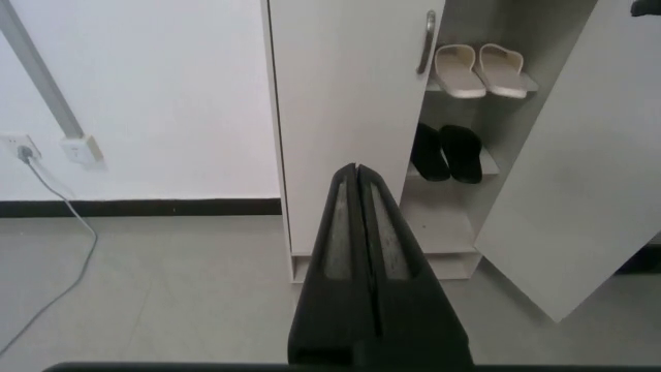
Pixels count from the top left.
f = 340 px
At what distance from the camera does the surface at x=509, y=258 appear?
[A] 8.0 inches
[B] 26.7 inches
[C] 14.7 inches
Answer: B
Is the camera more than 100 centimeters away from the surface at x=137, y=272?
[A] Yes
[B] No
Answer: B
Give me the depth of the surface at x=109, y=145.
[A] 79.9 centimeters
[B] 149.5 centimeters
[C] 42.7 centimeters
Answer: A
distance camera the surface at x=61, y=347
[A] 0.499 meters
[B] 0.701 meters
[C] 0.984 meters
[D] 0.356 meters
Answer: B
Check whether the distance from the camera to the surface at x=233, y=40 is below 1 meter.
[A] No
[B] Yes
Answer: B
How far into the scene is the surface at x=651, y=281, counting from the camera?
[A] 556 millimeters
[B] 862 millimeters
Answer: B
